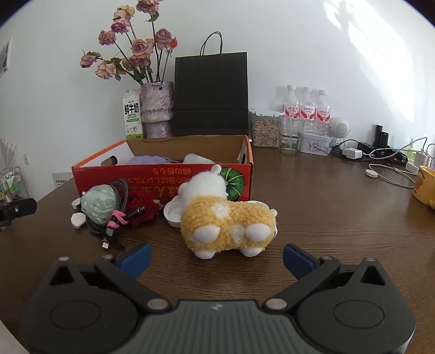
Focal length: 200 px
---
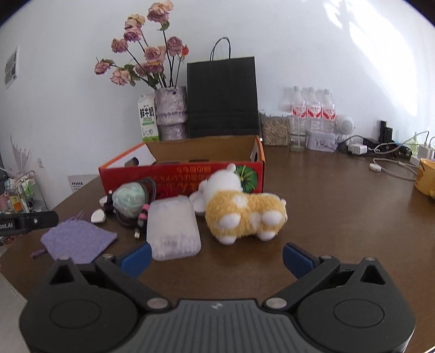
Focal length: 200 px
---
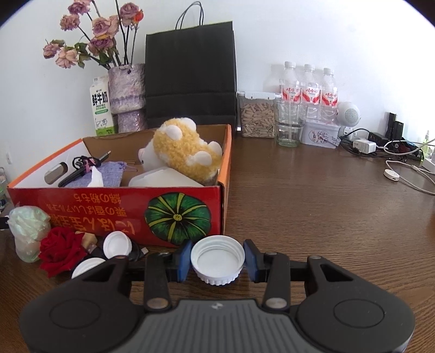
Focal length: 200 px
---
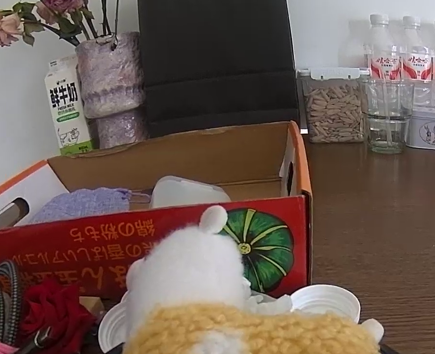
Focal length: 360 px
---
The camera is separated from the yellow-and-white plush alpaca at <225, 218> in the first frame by 19.9 cm.
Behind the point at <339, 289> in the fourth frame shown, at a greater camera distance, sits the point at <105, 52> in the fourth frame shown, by 40.7 cm.
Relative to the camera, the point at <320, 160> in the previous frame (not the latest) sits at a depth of 38.9 cm.
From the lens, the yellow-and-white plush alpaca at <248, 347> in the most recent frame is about 11.1 cm away.
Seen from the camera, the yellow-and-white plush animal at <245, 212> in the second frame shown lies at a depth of 24.0 cm.
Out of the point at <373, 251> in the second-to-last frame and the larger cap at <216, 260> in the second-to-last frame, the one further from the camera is the point at <373, 251> in the second-to-last frame.
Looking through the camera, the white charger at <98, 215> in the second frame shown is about 31.6 cm away.
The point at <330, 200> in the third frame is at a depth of 26.1 cm.
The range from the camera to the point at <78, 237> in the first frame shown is 24.2 cm.
